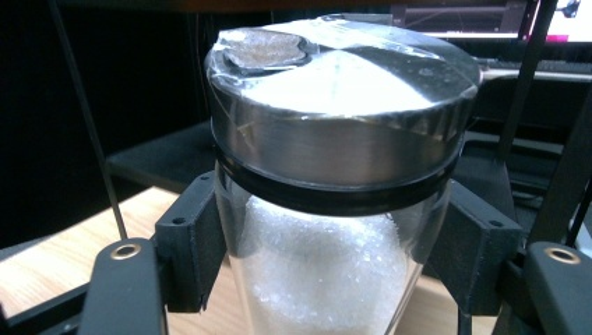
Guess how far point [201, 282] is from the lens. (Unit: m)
0.074 m
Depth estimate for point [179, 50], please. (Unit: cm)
134.5 cm
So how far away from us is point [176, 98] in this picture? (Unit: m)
1.344 m
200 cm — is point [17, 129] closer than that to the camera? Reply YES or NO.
YES
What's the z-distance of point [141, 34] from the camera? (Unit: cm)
117.9 cm
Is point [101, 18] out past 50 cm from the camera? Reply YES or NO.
YES
